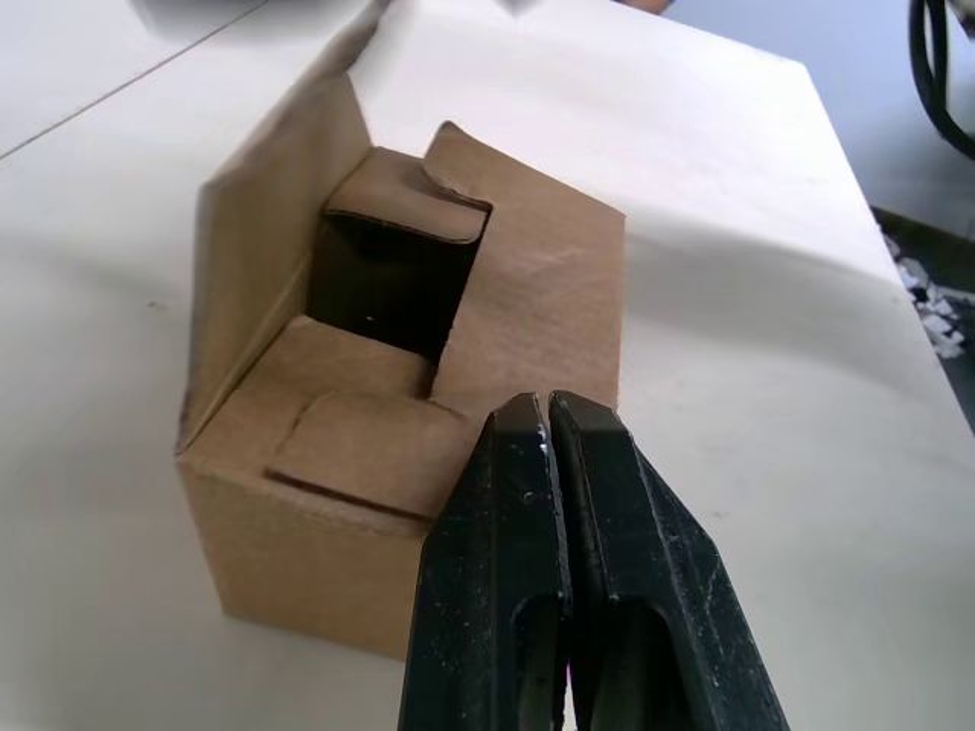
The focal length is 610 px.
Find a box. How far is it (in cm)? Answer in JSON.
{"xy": [360, 440], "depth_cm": 9.1}
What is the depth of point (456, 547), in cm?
6.3
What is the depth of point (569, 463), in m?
0.076
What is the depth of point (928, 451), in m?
0.223
